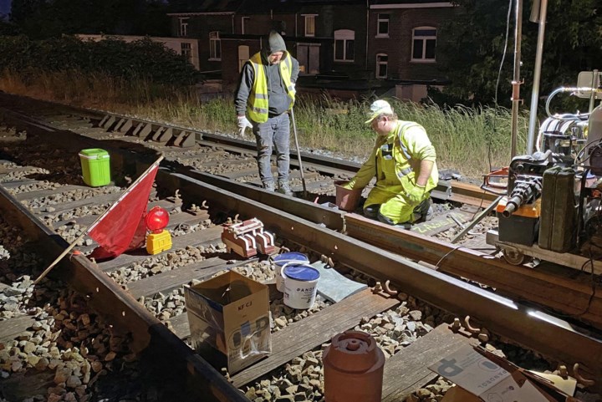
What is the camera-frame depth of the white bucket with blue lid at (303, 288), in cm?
417.6
